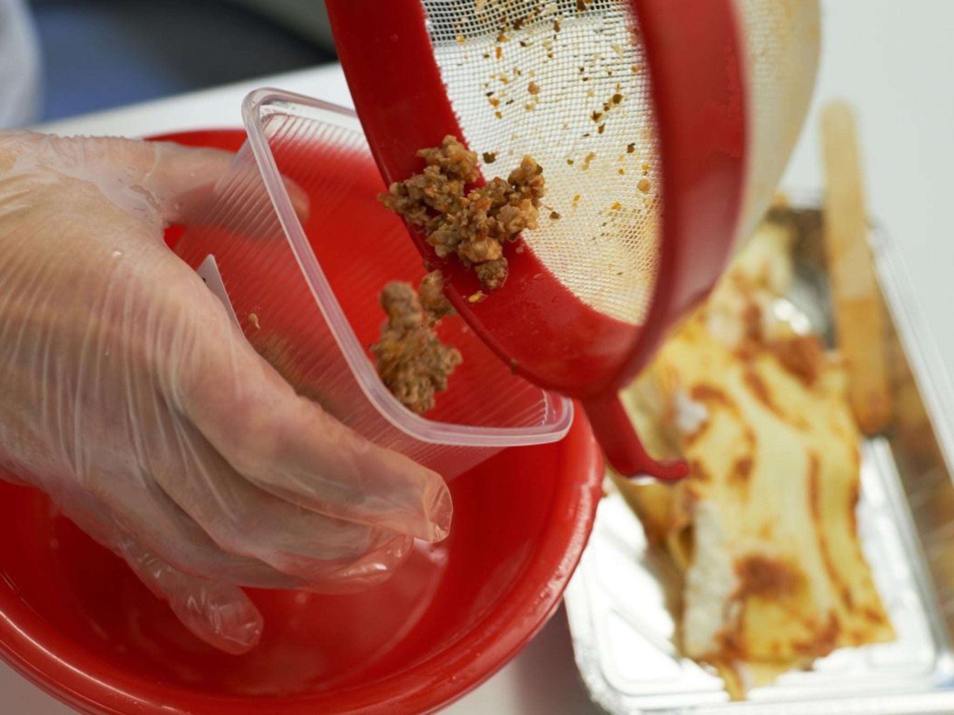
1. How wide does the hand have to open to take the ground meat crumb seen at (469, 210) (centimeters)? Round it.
4 centimeters
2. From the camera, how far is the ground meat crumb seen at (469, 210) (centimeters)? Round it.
33 centimeters
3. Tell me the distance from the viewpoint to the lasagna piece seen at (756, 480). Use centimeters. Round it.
42 centimeters
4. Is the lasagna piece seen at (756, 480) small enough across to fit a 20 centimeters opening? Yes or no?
yes
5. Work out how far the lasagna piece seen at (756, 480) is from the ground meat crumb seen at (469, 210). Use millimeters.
142 millimeters
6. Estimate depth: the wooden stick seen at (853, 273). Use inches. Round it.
18 inches
